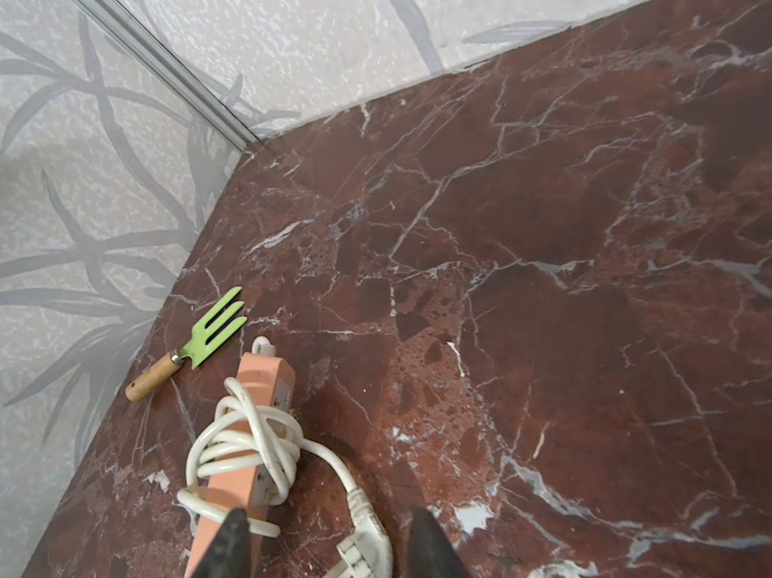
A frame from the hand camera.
**Lateral offset direction of the plug relative to the TCP: left or right?**
right

**Which direction, left or right, aligns the end effector with the green hand fork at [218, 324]?**
left

**Approach-axis distance from fingertips to the green hand fork, please. Give it in mm. Roughly is fine. Leave out the unit.**
376

